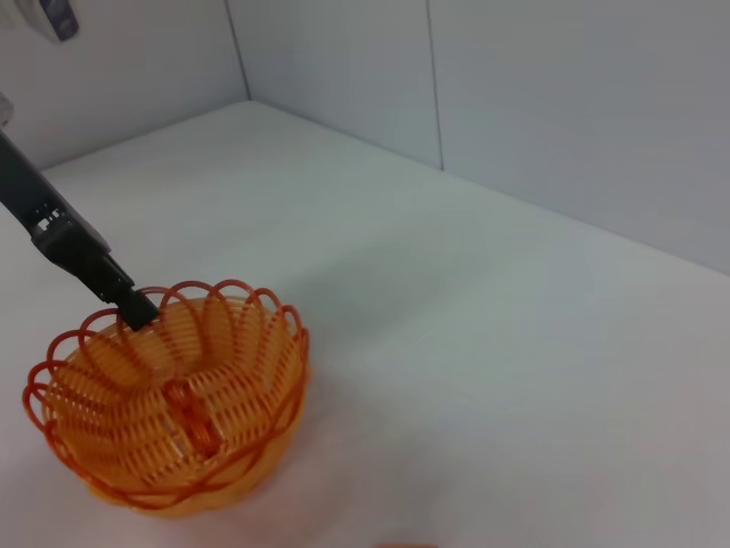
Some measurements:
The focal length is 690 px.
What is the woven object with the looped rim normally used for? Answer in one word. Holding
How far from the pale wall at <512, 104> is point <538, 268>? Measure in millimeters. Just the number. 139
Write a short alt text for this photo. Black gripper finger at an orange woven basket
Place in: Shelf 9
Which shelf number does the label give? Shelf 9
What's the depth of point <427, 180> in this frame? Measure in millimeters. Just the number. 602
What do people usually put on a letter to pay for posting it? A postage stamp
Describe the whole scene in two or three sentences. An orange woven basket with a looped red-orange rim sits on a plain white surface. A black gripper finger reaches in from the left and touches the basket near its rim. Pale panels stand behind the surface, and most of it is empty.
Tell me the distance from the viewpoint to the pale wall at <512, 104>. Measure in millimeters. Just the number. 523
